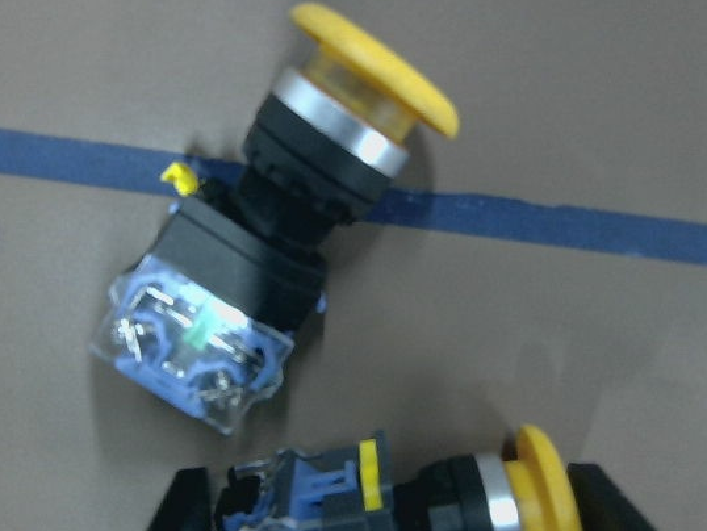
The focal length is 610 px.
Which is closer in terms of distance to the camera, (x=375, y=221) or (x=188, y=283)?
(x=188, y=283)

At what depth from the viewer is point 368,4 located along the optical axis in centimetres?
13.4

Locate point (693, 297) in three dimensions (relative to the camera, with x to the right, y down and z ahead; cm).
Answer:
(8.5, 0.8, 15.5)

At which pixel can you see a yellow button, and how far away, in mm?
(436, 518), 131 mm

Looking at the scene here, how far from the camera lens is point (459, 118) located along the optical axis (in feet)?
0.462

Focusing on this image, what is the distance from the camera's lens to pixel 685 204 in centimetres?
14.9

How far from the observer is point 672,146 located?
0.479 ft

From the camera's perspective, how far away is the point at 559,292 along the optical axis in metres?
0.152

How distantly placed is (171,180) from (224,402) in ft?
0.154

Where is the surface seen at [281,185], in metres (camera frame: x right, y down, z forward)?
(-0.013, -0.015, 0.113)

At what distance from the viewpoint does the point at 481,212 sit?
0.479ft

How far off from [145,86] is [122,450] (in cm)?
8.9

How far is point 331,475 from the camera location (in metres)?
0.139

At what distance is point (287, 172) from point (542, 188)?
6.6 centimetres

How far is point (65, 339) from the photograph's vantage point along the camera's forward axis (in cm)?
14.4

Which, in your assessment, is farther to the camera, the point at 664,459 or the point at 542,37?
the point at 664,459

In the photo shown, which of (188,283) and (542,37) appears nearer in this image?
(188,283)

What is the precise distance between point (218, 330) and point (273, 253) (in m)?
0.019
